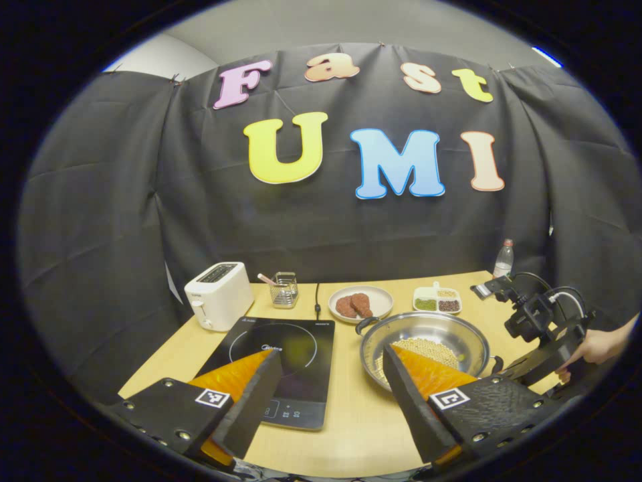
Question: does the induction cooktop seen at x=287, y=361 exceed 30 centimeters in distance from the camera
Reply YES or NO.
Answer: YES

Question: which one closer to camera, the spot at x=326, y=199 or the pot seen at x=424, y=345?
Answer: The pot seen at x=424, y=345.

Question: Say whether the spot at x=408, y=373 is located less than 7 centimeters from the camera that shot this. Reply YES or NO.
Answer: NO

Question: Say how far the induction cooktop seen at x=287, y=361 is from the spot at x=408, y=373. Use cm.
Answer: The distance is about 37.3 centimeters.

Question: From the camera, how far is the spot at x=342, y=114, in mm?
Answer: About 695 millimeters from the camera.

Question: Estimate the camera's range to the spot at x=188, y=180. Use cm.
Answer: That's 82.2 centimeters.

